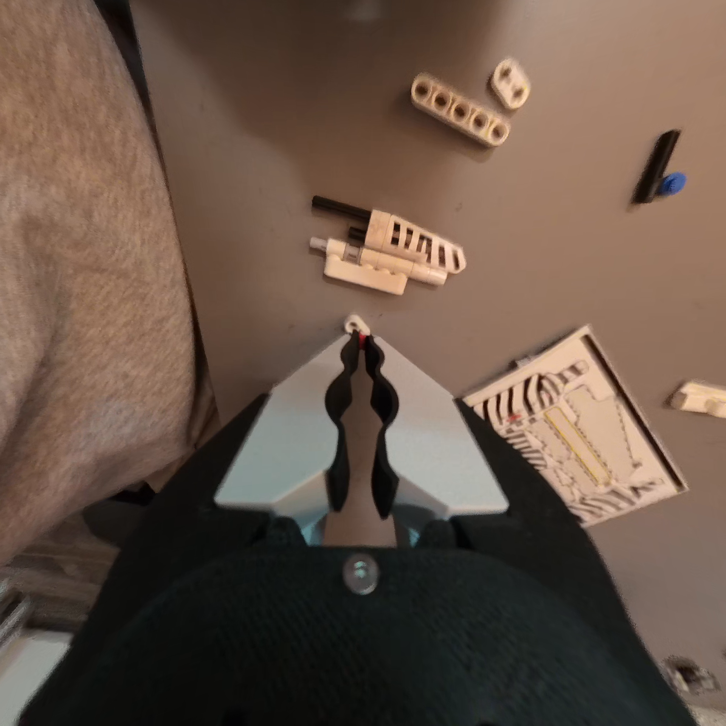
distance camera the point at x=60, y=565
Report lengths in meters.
1.767 m
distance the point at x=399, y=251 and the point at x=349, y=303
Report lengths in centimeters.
3.6 cm
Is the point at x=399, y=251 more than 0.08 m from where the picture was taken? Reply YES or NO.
YES
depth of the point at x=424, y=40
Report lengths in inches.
4.3 in
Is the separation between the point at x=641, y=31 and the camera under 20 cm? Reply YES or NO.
YES
